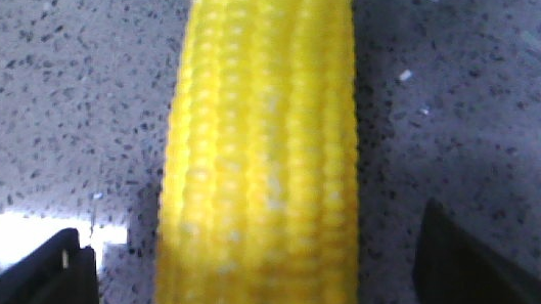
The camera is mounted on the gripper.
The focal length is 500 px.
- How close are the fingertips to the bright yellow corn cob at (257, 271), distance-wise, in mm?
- 11 mm
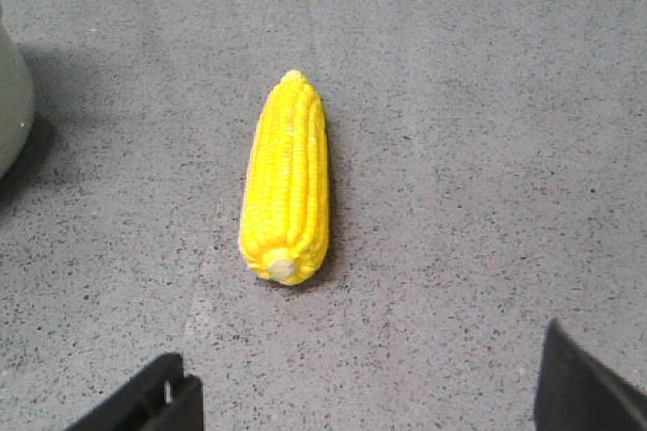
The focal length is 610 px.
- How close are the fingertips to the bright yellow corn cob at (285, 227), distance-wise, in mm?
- 204 mm
